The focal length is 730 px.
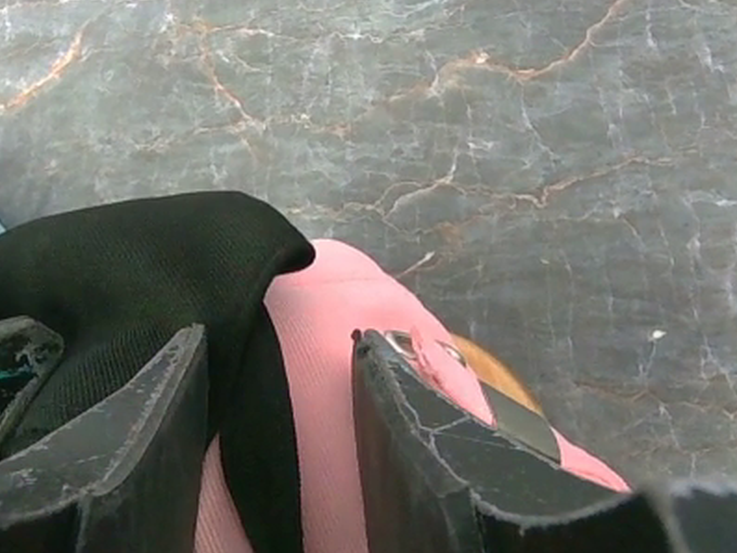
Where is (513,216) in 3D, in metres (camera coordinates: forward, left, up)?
(0.364, -0.070, 0.030)

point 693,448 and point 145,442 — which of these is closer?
point 145,442

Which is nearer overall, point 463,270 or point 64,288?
point 64,288

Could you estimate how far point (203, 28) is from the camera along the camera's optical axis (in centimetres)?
44.3

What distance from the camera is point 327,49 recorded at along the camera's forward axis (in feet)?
1.352

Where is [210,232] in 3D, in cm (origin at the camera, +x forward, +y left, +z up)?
(15.9, 3.5, 1.0)

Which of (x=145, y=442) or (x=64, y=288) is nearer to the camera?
(x=145, y=442)

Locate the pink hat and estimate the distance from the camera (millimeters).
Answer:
(327, 383), 148 millimeters

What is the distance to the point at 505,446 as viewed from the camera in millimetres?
90

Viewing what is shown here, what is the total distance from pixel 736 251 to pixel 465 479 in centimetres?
29.5

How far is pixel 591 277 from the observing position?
348 millimetres

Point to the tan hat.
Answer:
(494, 368)

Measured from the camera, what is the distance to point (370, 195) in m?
0.390

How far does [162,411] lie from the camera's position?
0.320ft

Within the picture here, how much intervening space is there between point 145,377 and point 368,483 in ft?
0.137

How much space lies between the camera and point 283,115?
16.31 inches

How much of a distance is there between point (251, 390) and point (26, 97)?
0.431m

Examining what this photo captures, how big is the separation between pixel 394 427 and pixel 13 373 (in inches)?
3.97

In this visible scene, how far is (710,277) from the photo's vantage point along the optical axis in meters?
0.333
